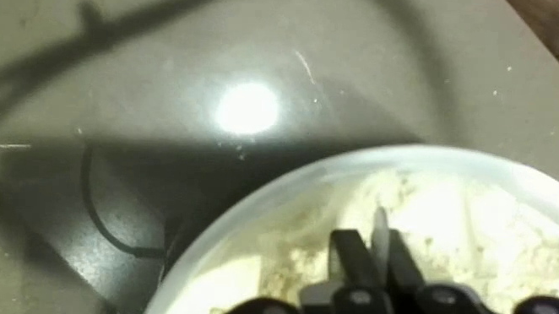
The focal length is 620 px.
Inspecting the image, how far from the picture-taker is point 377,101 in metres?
0.24

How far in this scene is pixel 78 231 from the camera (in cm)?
22.5

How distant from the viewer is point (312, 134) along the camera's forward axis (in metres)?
0.23

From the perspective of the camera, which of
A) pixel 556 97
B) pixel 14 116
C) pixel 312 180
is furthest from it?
pixel 556 97

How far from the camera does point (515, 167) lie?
0.18 meters

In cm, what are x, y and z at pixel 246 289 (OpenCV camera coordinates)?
(-1.0, 3.9, 18.0)

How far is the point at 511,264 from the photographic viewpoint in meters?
0.19

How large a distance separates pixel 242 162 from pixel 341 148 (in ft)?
0.12

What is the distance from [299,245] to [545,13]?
48.45 inches

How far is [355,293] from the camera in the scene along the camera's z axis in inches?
4.98

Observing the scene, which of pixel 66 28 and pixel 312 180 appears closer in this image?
pixel 312 180

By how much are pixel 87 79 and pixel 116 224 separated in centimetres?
5.4

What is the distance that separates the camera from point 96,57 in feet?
0.74

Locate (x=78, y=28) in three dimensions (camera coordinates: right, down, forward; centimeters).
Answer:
(-7.2, -4.6, 22.5)

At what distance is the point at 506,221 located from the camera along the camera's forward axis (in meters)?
0.19

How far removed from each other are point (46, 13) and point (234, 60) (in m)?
0.07

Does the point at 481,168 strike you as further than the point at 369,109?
No

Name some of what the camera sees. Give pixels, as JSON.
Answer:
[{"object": "clear spoon", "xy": [381, 240]}]
